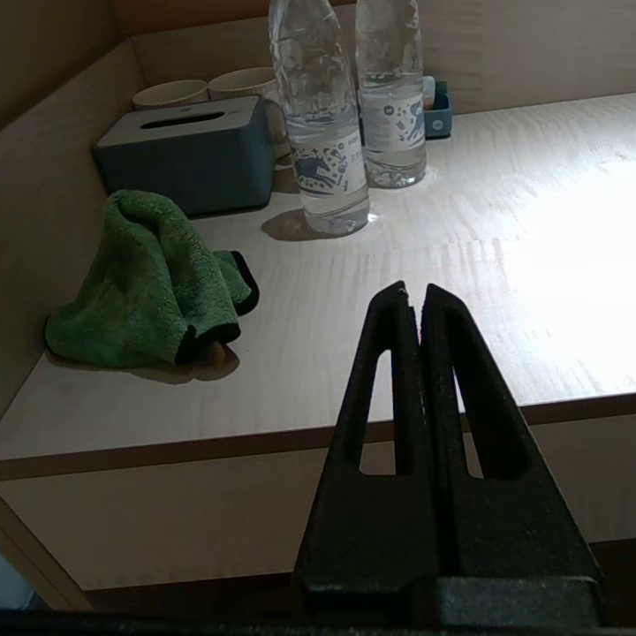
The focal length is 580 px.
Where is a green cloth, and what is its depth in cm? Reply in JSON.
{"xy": [168, 290], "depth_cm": 40.7}
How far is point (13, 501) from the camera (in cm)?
39.1
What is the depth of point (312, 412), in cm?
37.0
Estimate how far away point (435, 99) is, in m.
0.725
